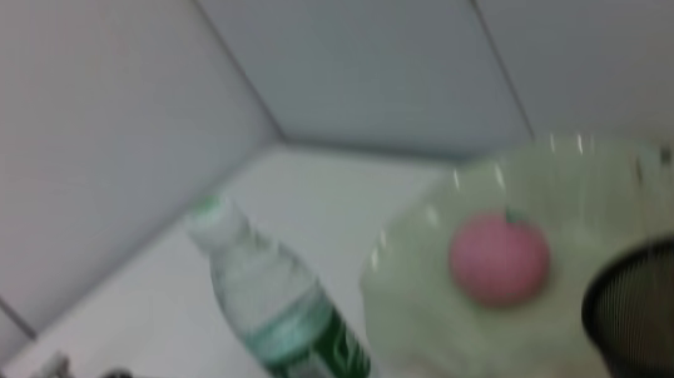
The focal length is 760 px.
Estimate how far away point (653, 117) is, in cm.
50.6
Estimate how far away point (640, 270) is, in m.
0.347
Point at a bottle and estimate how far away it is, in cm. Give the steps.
Pixel: (290, 327)
Opposite edges: (246, 348), (322, 286)
Size in pixels = √((322 − 246)² + (348 − 286)²) = 98 px
Real size ≈ 5.7 cm
Distance = focal length × real size ÷ size in pixels = 760 × 5.7 ÷ 98 = 44.2 cm
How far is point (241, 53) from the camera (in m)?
0.876
